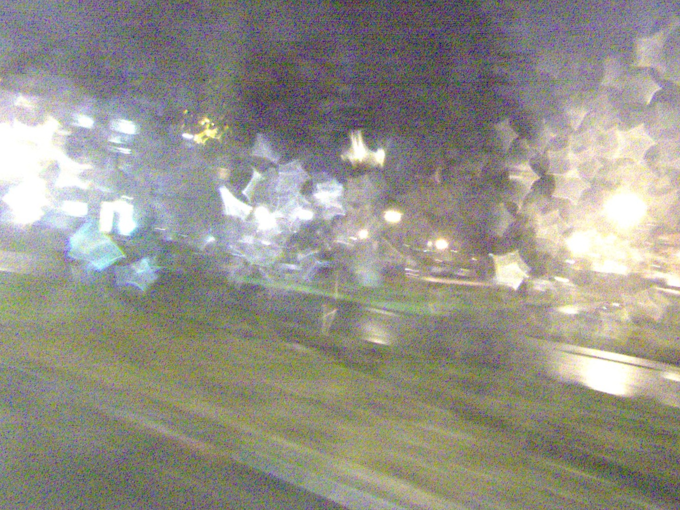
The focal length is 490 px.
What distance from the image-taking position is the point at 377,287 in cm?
1725

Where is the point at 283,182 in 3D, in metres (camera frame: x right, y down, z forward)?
(-2.59, -3.26, 23.32)

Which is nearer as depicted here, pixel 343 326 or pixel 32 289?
pixel 343 326

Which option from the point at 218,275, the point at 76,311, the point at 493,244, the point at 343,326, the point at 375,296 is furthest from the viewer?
the point at 493,244

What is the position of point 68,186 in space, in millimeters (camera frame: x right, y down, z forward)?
(-25702, -6206, 49740)

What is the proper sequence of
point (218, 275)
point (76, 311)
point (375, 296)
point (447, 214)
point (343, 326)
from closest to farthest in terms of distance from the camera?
point (76, 311), point (343, 326), point (375, 296), point (218, 275), point (447, 214)

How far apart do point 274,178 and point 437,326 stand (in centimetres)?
1346

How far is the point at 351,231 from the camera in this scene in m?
26.4

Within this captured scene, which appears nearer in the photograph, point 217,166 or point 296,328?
point 217,166

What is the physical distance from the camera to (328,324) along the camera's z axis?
942 centimetres

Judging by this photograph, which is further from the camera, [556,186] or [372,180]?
[556,186]

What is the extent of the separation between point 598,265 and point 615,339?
171 ft

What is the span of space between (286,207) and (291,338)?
60.7 feet

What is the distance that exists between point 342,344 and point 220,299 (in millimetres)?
4582

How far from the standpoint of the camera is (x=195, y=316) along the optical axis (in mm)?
7295

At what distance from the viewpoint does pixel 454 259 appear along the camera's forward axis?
26.1 metres

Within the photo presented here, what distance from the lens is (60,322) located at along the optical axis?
6940 mm

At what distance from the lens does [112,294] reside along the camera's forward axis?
407 inches

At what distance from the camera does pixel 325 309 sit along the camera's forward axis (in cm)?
1132

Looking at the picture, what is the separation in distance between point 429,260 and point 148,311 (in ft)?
51.0

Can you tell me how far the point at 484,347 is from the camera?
8.92 meters

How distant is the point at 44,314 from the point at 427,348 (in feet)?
19.0

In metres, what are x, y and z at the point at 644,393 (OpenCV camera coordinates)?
(4.28, 1.88, 6.48)
